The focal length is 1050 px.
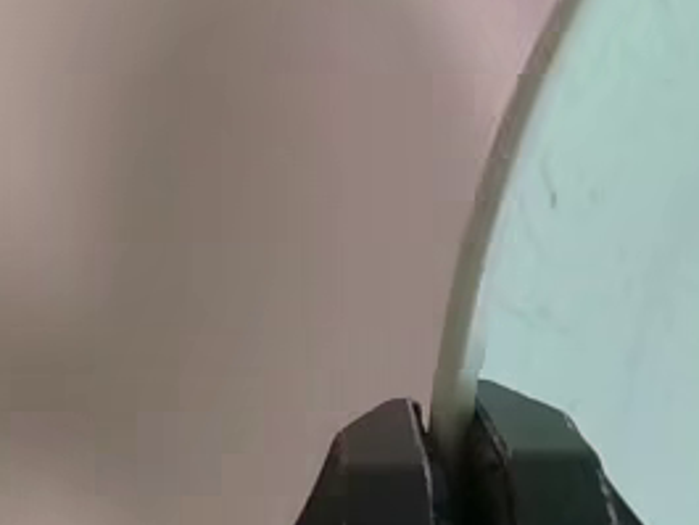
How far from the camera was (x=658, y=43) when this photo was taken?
116 millimetres

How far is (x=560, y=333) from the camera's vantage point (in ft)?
0.360

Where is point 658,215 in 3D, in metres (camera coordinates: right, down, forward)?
(0.035, -0.005, 0.119)

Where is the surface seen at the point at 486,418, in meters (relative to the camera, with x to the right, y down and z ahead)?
(0.011, 0.012, 0.082)

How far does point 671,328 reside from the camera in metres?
0.120

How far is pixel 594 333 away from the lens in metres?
0.113

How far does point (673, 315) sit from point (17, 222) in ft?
0.312

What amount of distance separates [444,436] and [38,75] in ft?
0.357

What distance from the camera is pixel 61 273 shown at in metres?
0.160

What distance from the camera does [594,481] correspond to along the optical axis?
74mm

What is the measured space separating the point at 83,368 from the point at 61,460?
0.050ft

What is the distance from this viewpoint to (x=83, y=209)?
0.165m

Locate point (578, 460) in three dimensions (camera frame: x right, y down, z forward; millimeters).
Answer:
(17, 15, 76)

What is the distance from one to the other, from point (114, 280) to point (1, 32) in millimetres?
42

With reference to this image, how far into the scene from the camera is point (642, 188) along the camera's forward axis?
11.7 centimetres

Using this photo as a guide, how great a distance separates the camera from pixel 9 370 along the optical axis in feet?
0.486
